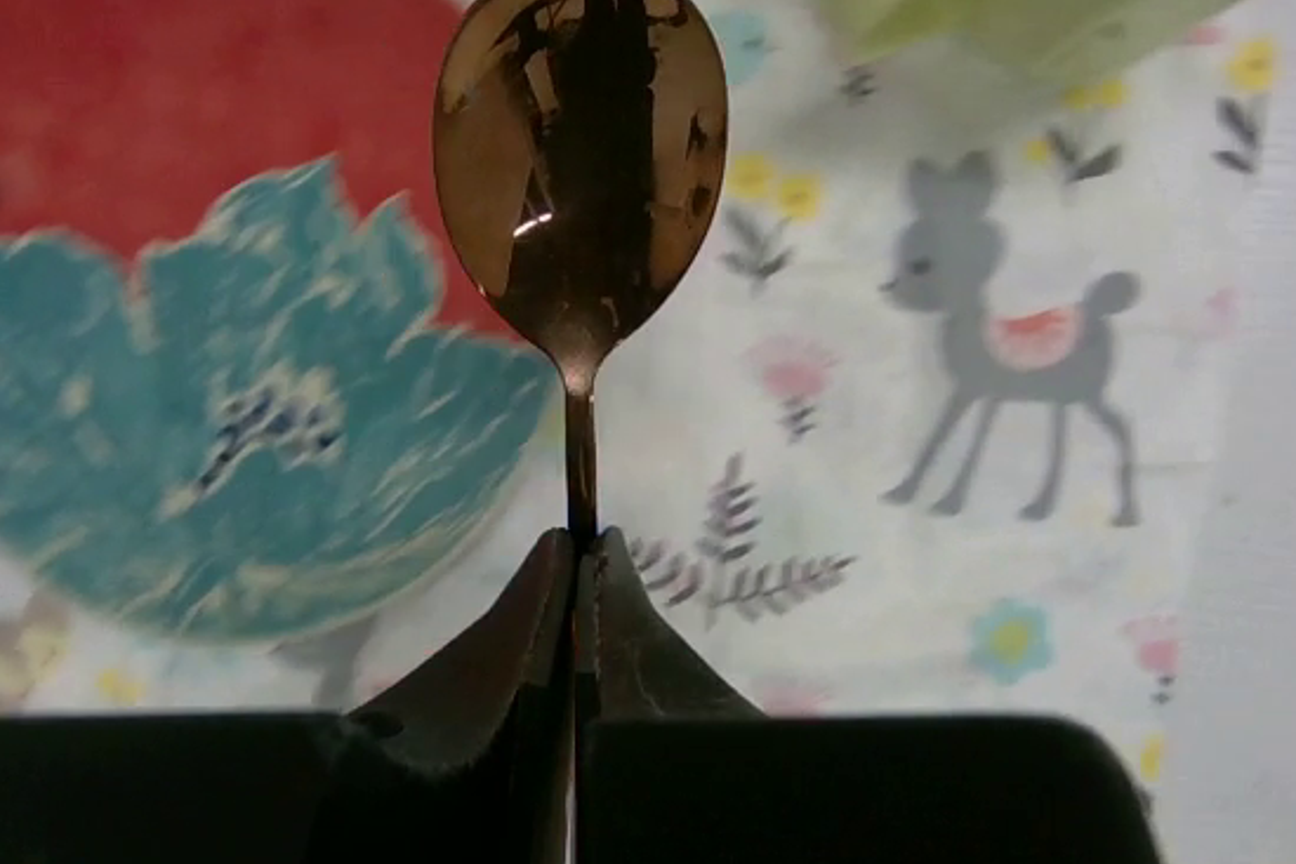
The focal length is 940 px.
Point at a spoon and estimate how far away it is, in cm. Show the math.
Pixel: (578, 142)
Endpoints: (453, 243), (693, 258)
Apparent size = √((693 − 453)² + (258 − 243)²) = 240 px
Physical size ≈ 3.3 cm
Distance = focal length × physical size / apparent size = 940 × 3.3 / 240 = 12.9 cm
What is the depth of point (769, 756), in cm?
3.3
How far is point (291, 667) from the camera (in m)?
0.294
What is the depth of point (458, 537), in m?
0.262
